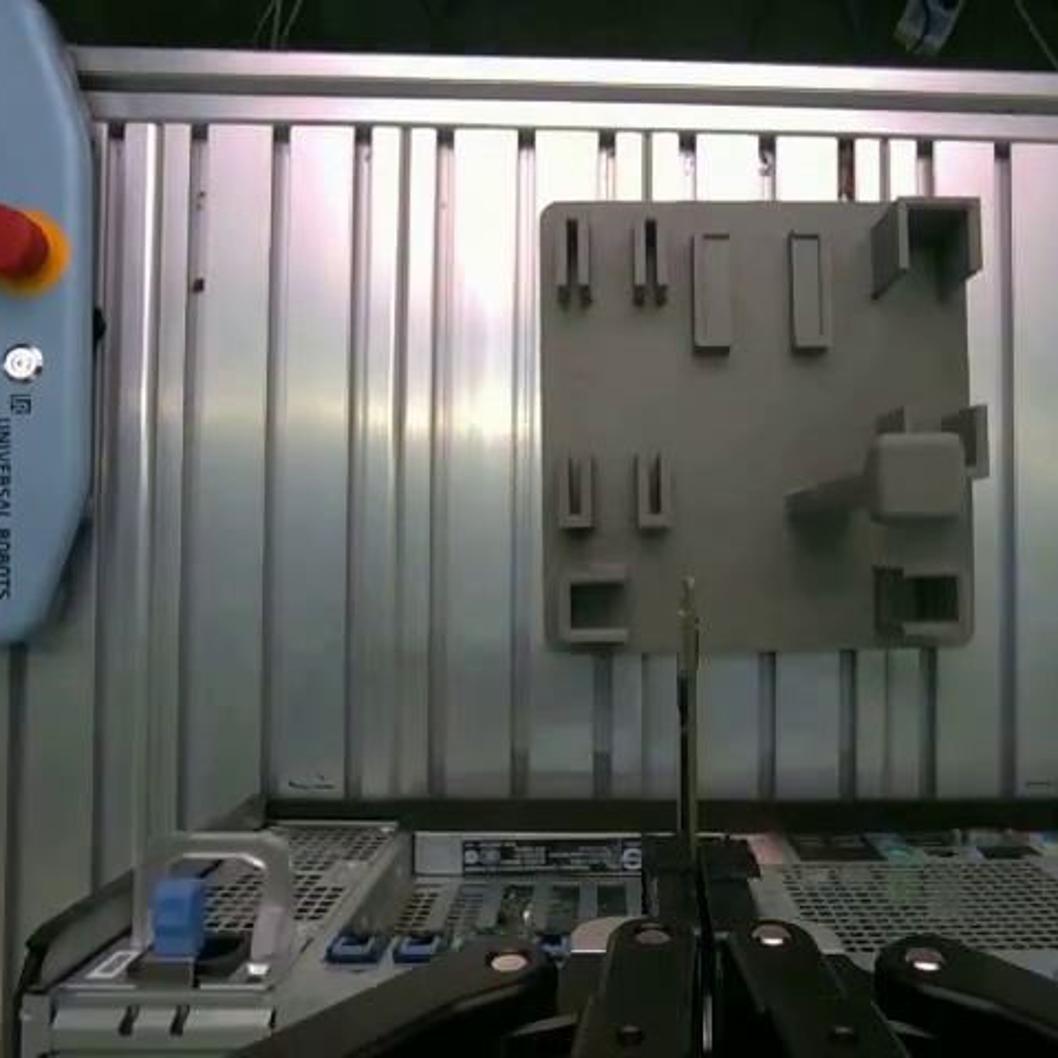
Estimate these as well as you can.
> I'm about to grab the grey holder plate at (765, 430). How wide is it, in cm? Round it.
About 20 centimetres, judging by the image.
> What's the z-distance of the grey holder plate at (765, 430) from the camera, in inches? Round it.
About 17 inches.
